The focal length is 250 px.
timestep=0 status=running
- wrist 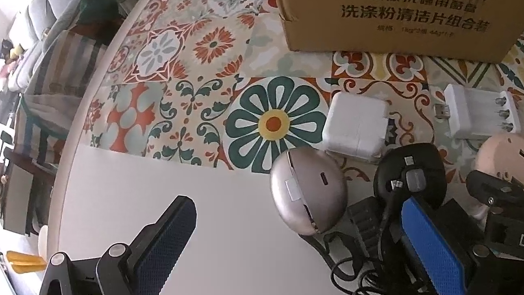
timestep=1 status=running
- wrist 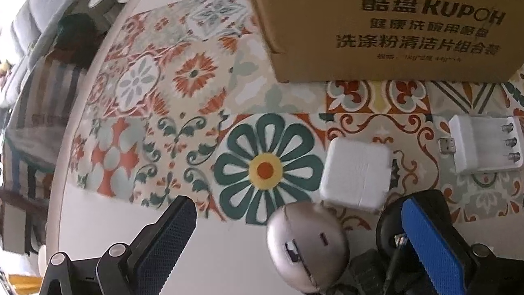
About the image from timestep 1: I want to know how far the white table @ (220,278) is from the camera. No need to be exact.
roughly 16 centimetres

